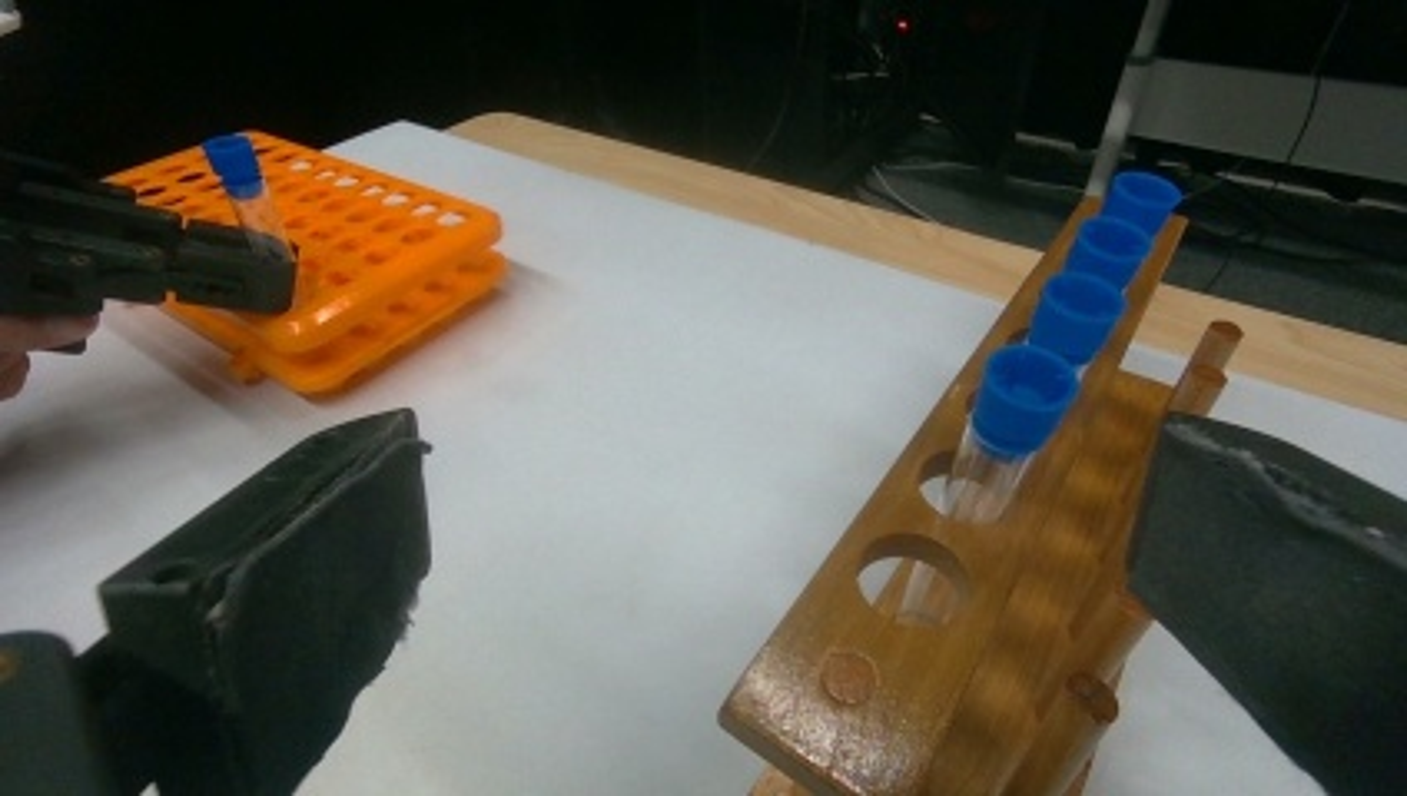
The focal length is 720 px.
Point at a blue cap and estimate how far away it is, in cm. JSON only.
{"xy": [1027, 389], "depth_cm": 13.4}
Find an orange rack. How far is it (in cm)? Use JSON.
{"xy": [403, 263], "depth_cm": 32.8}
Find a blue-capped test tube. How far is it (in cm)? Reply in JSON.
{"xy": [230, 157], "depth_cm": 26.0}
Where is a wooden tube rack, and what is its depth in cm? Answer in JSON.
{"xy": [867, 721], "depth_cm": 12.4}
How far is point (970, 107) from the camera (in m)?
1.714
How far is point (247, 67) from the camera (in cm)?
105.3
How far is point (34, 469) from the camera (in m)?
0.305
